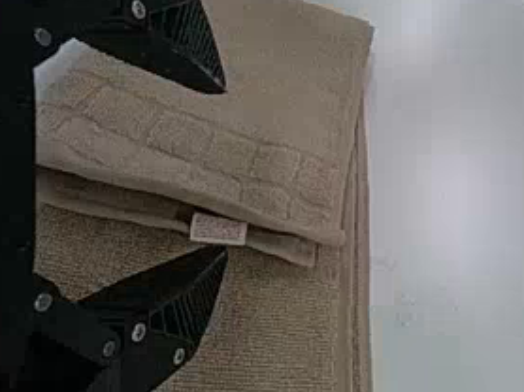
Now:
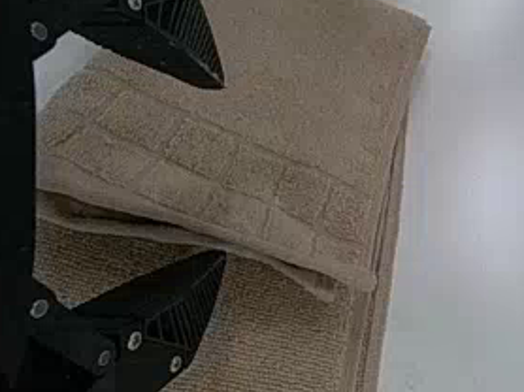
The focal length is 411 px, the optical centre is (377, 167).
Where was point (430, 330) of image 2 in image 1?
[412, 279]
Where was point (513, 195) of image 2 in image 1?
[466, 165]
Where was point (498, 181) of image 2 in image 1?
[452, 155]
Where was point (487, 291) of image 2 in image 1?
[456, 243]
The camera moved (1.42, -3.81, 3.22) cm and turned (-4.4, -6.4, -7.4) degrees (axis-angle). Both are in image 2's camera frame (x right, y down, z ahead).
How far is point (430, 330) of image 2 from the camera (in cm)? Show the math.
Same point in image 1: (412, 279)
Lens distortion: small
Corrected for the turn = (412, 279) rotated by (4.4, 6.4, 7.4) degrees = (445, 254)
Shift in y = 254 − 330 = -76 px
Pixels from centre = 254 − 167 = 87 px
Depth = (focal length × move down − pixels from centre × move ahead) / shift = (411 × (-3.81) − 87 × 3.22) / (-76) = (-1565.91 − 280.14) / (-76) = -1846.05 / (-76) = 24.3 cm
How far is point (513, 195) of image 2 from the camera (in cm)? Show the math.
Same point in image 1: (466, 165)
Lens distortion: small
Corrected for the turn = (466, 165) rotated by (4.4, 6.4, 7.4) degrees = (517, 148)
Shift in y = 148 − 195 = -47 px
Pixels from centre = 148 − 167 = -19 px
Depth = (focal length × move down − pixels from centre × move ahead) / shift = (411 × (-3.81) − (-19) × 3.22) / (-47) = (-1565.91 − (-61.18)) / (-47) = -1504.73 / (-47) = 32.0 cm
